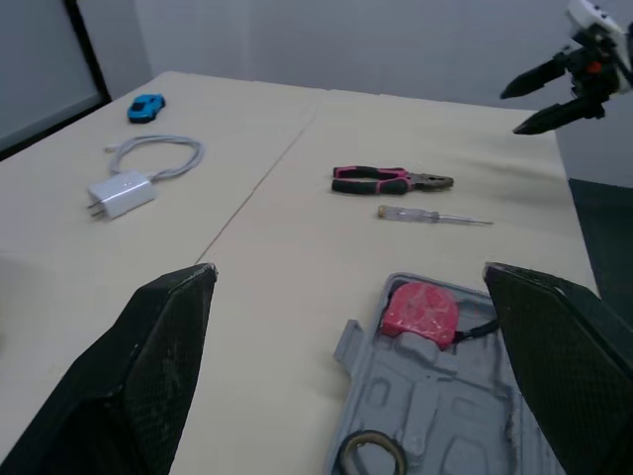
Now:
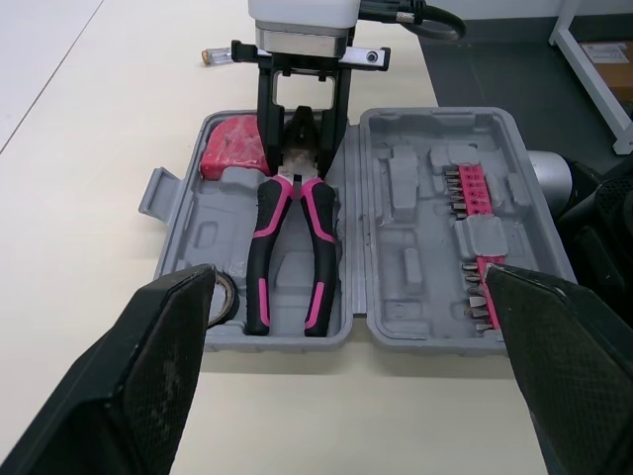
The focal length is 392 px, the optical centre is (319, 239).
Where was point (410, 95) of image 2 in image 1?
hidden
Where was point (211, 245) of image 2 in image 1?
[381, 405]
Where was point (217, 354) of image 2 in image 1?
out of view
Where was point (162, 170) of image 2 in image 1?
[355, 323]
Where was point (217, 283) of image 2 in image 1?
[386, 449]
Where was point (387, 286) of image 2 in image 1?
out of view
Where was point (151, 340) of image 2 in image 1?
on the gripper
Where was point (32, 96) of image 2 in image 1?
[239, 207]
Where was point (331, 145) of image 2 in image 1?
hidden
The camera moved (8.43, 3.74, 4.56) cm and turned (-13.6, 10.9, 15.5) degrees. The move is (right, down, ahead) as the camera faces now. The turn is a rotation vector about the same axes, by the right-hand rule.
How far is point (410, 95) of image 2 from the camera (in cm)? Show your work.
In image 1: hidden, so can't triangulate
Depth ≈ 35.2 cm
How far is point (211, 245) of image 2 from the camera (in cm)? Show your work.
In image 1: (381, 405)
Lens distortion: small
Without the rotation = (381, 405) rotated by (13.6, -10.9, -15.5) degrees = (332, 292)
Disparity in x = 332 − 211 = 121 px
Pixels from centre = 332 − 319 = 13 px
Depth = (focal length × move right − pixels from centre × move ahead) ÷ disparity = (392 × 8.43 − 13 × 4.56) ÷ 121 = (3304.56 − 59.28) ÷ 121 = 3245.28 ÷ 121 = 26.8 cm
